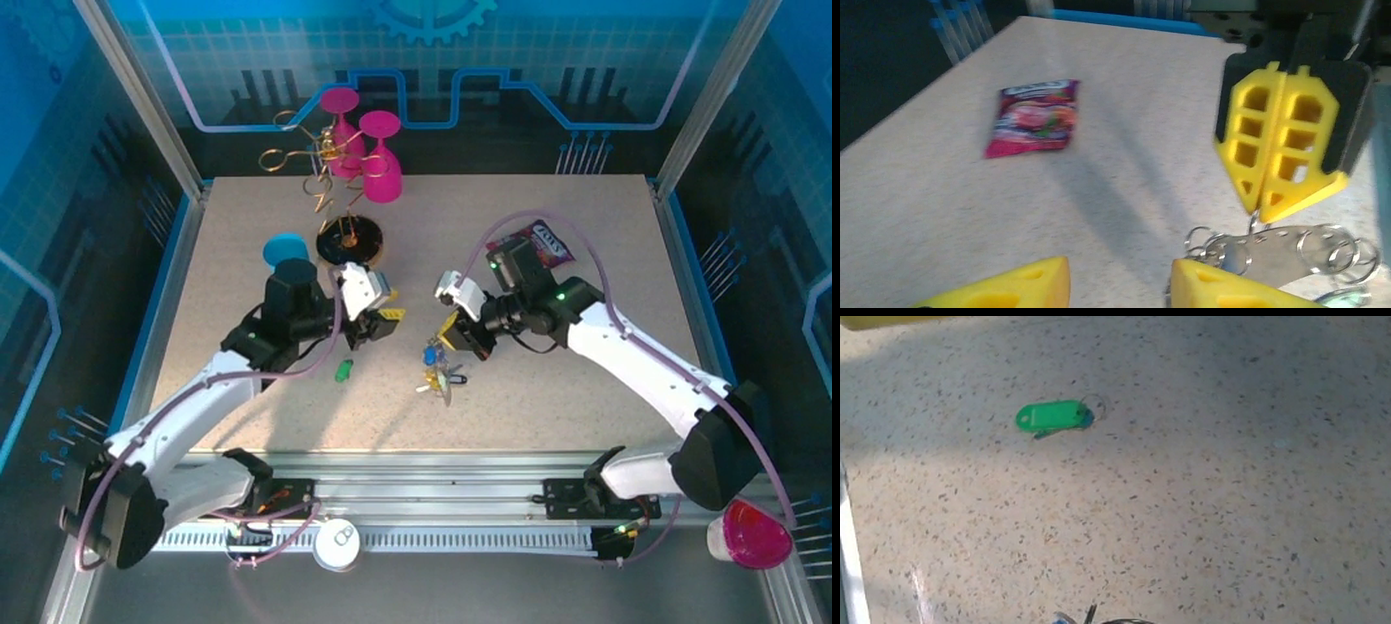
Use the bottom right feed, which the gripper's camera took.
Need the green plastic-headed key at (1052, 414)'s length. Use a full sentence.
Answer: Measured end to end, the green plastic-headed key at (1052, 414) is approximately 5.2 centimeters.
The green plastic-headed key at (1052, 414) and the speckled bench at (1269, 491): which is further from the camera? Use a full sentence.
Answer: Between the speckled bench at (1269, 491) and the green plastic-headed key at (1052, 414), the one that lies farther from the camera is the green plastic-headed key.
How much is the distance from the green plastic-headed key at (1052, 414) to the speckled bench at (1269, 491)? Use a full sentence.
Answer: The green plastic-headed key at (1052, 414) and the speckled bench at (1269, 491) sit about 14.6 centimeters from each other.
